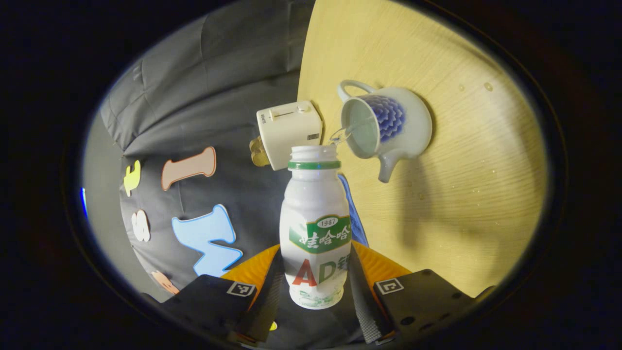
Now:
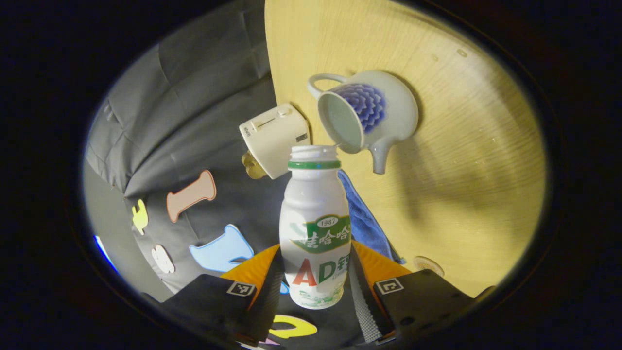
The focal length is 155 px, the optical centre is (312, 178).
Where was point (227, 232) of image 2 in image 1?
[215, 211]
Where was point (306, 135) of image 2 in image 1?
[318, 135]
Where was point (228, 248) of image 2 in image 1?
[211, 228]
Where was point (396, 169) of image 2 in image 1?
[397, 184]
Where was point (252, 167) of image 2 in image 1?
[258, 154]
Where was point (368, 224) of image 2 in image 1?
[354, 233]
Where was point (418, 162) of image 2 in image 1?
[419, 180]
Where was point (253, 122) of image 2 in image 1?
[271, 111]
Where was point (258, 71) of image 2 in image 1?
[288, 64]
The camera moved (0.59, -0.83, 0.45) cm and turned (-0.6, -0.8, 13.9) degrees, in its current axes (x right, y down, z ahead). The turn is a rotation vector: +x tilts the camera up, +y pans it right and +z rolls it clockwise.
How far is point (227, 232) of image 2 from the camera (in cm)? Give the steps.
Same point in image 1: (215, 211)
Lens distortion: too large to triangulate
Depth by eye ~ 51.0 cm
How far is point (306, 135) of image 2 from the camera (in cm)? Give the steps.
Same point in image 1: (318, 135)
Lens distortion: too large to triangulate
Depth by eye ~ 40.4 cm
